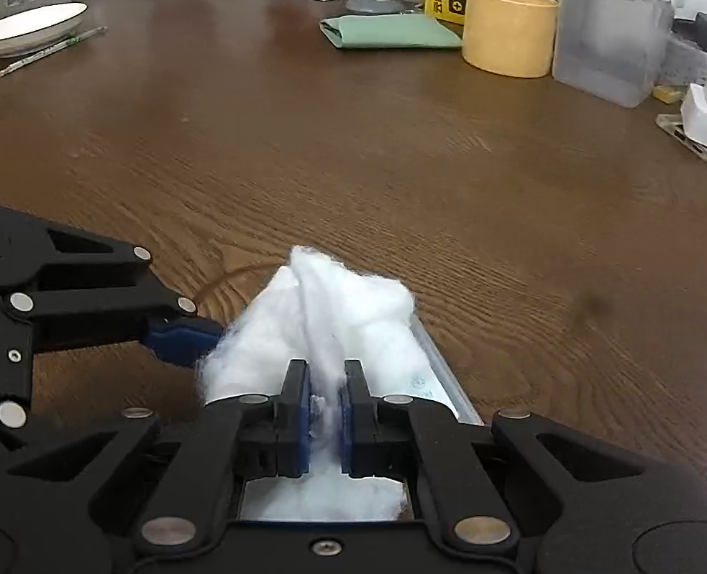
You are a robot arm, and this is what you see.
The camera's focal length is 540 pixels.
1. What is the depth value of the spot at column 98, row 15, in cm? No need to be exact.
Its depth is about 66 cm.
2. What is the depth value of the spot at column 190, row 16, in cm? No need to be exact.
Its depth is about 62 cm.
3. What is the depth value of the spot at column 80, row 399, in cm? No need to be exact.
Its depth is about 19 cm.
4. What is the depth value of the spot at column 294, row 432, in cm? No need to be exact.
Its depth is about 10 cm.
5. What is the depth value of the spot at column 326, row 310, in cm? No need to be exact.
Its depth is about 15 cm.
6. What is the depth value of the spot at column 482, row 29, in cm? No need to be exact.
Its depth is about 45 cm.
